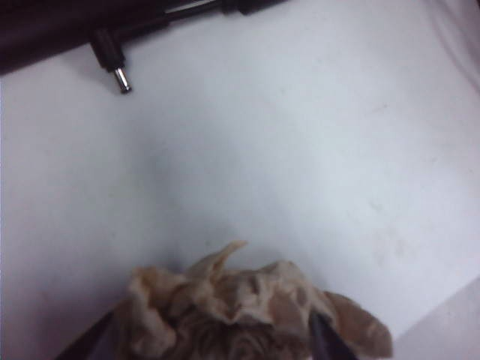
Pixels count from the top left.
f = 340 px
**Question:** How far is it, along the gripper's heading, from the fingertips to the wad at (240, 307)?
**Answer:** 0.9 cm

